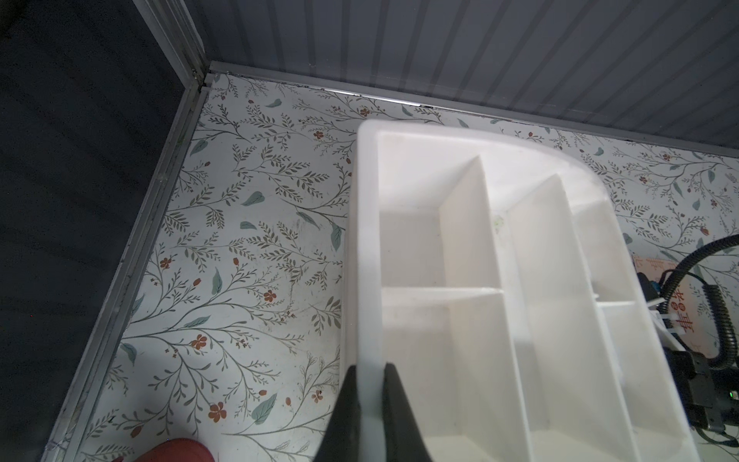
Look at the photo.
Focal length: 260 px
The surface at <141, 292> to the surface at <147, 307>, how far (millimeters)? ~20 millimeters
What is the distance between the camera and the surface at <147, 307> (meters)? ~0.316 meters
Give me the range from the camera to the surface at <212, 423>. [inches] ~11.3 inches
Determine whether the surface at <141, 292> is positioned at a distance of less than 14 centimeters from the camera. nope
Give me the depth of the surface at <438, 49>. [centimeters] ~43.3 centimeters
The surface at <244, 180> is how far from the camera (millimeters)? ~386 millimeters
